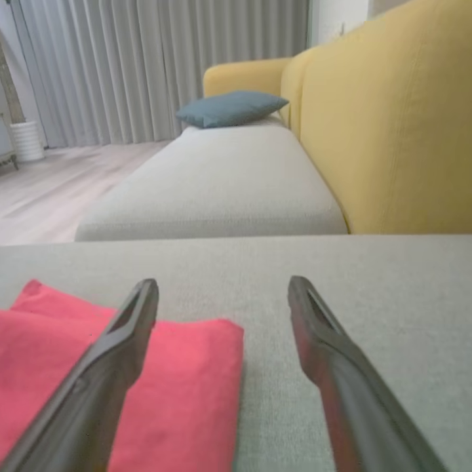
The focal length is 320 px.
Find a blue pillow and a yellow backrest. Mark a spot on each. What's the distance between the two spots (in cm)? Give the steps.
Blue pillow: pixel (233, 109), depth ≈ 160.5 cm
Yellow backrest: pixel (457, 92), depth ≈ 42.3 cm
Gap across the image ≈ 58.8 cm
Depth gap = 160.5 - 42.3 = 118.2 cm
Total distance = sqrt(gap across the image^2 + depth gap^2) = sqrt(58.8^2 + 118.2^2) = 132.0 cm
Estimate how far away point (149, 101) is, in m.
3.53
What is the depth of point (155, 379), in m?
0.18
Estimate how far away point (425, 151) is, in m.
0.47
